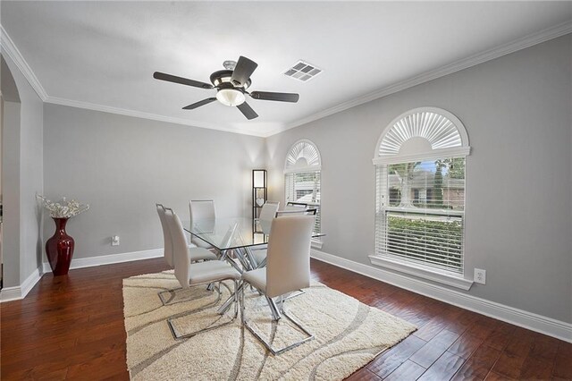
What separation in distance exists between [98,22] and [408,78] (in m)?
3.20

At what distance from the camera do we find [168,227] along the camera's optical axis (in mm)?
2396

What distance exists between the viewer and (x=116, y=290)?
3.02 meters

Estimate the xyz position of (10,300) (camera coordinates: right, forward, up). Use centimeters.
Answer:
(-297, 267, -119)

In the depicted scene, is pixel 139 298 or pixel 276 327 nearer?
pixel 276 327

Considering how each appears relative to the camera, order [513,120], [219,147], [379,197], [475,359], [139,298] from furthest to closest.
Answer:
[219,147], [379,197], [139,298], [513,120], [475,359]

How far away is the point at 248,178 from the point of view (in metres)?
5.66

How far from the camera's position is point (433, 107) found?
2883mm

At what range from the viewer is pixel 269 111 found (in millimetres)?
4305

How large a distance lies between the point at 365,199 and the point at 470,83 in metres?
1.80

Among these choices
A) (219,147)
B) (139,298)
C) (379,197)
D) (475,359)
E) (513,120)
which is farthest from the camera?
(219,147)

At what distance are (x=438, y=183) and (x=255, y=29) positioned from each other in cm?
254

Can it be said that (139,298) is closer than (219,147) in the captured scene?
Yes

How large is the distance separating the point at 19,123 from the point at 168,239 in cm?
214

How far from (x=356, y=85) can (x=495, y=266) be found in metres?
2.55

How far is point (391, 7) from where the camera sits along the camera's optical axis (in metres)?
1.86

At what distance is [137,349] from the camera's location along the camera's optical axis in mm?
1877

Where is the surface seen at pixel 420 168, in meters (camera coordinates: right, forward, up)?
(1.66, 3.05, 0.27)

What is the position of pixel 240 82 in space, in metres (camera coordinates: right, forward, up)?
(-0.41, 2.23, 0.97)

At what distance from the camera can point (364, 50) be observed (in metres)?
2.43

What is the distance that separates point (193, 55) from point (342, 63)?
1.55 meters

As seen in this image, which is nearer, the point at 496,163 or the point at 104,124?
the point at 496,163

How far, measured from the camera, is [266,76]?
2980 millimetres
